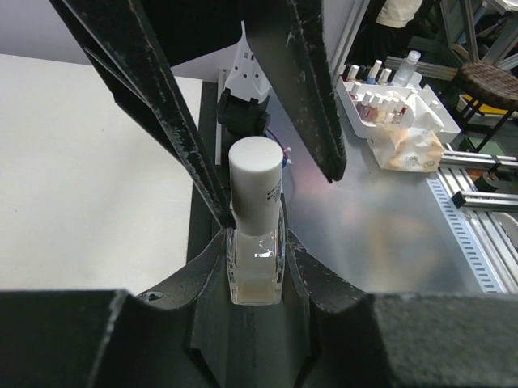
Q1. Taking x as the pixel column, increasing rightward, which object would argmin over x return: the white cap seen at (256, 155) or the small bottle seen at (362, 108)?
A1. The white cap

Q2. To widen the gap between the small bottle seen at (362, 108) and the white cap seen at (256, 155), which way in the picture should the small bottle seen at (362, 108) be slid, right or left?
A2. Right

